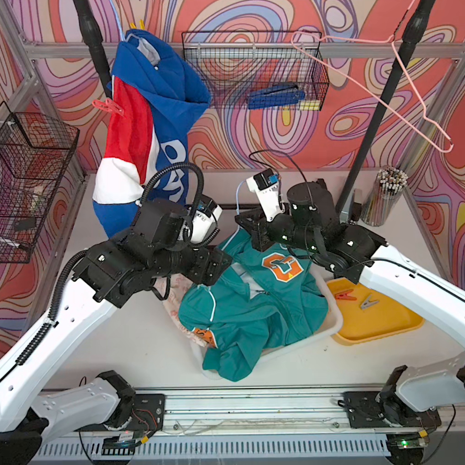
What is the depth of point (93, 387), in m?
0.613
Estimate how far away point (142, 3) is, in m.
0.844
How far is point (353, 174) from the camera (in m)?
0.869
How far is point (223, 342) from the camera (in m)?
0.721
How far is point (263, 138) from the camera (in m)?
1.172
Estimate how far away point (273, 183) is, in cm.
62.0
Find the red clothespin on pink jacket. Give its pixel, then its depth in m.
(344, 295), 0.916 m
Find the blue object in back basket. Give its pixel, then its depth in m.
(281, 94), 0.921 m
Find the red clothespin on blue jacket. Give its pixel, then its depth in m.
(108, 106), 0.543 m
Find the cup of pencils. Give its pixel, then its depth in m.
(390, 183), 0.947 m
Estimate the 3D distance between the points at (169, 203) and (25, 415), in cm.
32.1
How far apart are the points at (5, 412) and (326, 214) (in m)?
0.485
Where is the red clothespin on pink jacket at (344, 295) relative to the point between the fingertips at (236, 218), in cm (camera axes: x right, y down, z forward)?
29.8, 21.9, 19.6
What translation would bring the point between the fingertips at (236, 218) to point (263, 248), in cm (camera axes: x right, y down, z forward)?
4.9, 5.4, -8.0
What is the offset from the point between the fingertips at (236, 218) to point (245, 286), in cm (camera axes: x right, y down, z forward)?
1.8, 14.3, -1.2
